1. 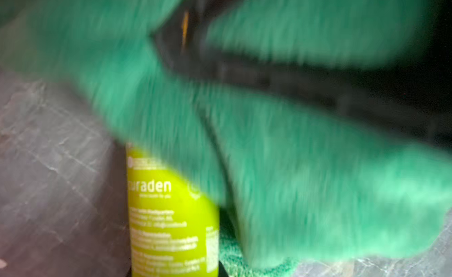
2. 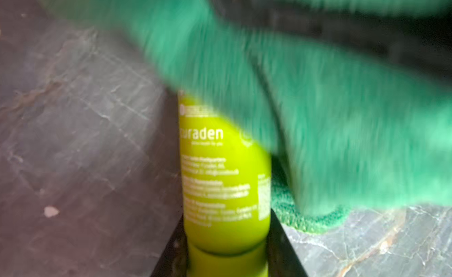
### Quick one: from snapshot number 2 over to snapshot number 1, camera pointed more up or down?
up

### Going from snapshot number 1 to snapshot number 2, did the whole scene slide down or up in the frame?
up

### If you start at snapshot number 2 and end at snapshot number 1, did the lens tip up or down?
up

